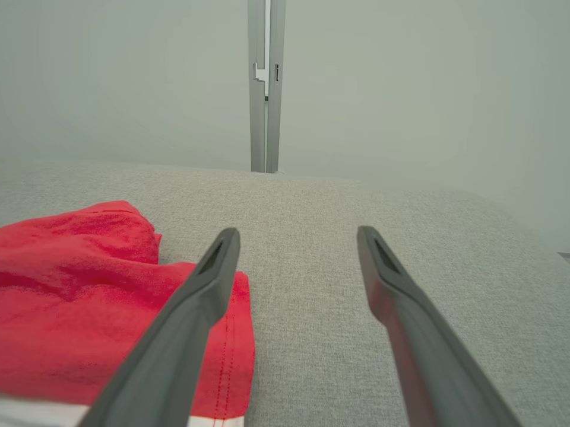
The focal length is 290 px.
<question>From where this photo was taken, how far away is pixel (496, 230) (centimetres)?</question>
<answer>38.0</answer>
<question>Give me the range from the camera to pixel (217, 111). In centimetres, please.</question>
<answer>72.2</answer>
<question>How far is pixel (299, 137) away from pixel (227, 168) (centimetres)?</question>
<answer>21.5</answer>
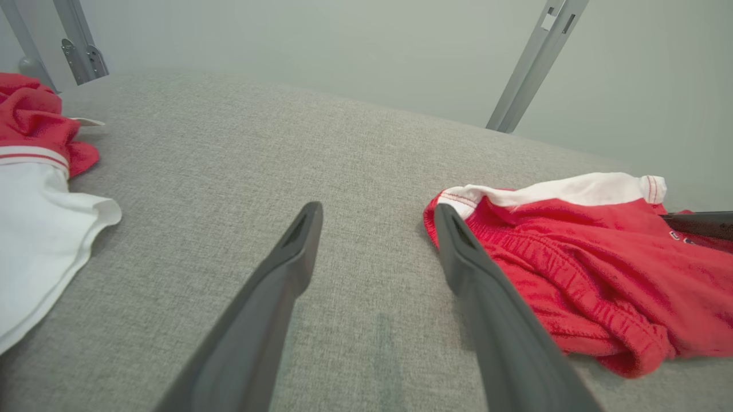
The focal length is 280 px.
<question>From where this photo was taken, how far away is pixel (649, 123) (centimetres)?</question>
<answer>62.0</answer>
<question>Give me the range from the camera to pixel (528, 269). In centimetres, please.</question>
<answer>16.4</answer>
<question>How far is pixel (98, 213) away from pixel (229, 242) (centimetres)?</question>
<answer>6.9</answer>
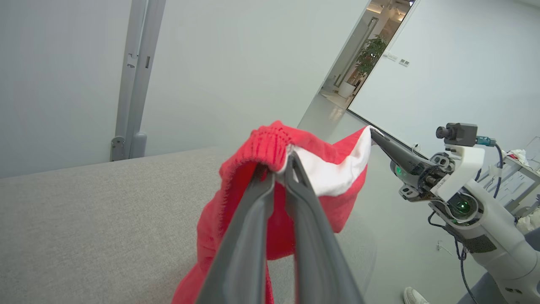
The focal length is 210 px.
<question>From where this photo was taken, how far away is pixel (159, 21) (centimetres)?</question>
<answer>54.2</answer>
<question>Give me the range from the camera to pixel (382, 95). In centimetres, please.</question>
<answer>387.2</answer>
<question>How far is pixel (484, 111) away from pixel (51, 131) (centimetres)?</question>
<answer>469.2</answer>
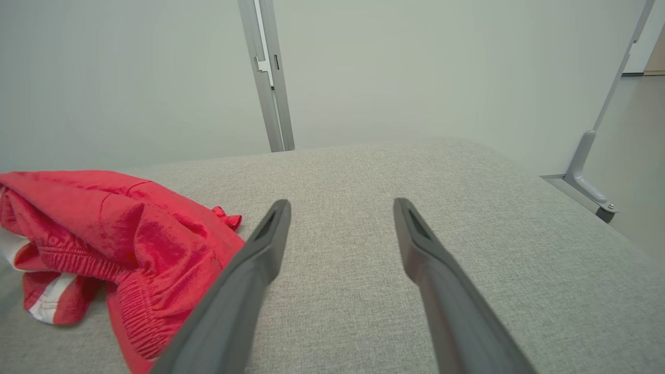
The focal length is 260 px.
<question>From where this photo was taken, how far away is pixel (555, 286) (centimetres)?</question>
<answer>20.7</answer>
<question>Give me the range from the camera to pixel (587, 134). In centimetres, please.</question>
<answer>82.1</answer>
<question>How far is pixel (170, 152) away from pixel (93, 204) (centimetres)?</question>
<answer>65.9</answer>
